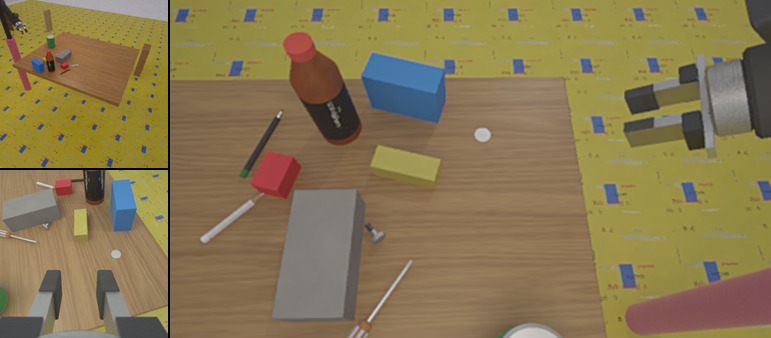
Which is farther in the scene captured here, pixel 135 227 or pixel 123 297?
pixel 135 227

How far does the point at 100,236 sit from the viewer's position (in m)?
0.381

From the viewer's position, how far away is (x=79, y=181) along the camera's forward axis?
1.653 ft

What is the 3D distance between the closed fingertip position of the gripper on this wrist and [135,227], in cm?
31.8

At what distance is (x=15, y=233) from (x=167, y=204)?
143.5 cm

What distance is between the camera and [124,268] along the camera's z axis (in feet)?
1.088

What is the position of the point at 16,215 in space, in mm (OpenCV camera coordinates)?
(-174, -98, 373)

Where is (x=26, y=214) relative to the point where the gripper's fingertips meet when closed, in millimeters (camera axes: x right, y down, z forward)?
(-145, -125, 263)

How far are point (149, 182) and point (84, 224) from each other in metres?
1.547

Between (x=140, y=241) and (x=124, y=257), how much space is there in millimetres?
63

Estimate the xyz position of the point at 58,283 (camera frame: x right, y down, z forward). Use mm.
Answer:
(-17, 20, 95)

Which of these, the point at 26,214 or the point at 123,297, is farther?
the point at 26,214

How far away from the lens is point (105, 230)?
389mm

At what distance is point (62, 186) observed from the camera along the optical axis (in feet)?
1.472

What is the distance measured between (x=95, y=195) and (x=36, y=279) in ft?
0.892

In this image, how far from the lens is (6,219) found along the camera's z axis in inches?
14.73

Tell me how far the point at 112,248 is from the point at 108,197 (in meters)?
0.180

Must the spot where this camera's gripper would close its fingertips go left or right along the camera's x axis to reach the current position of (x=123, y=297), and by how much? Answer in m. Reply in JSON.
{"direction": "right", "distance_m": 0.084}

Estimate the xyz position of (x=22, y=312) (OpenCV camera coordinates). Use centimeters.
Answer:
(-12.7, 12.1, 30.2)

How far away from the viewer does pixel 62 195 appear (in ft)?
1.563

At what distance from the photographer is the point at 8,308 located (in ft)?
1.010

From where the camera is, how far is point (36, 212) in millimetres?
381

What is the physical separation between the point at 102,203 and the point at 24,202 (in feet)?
0.730
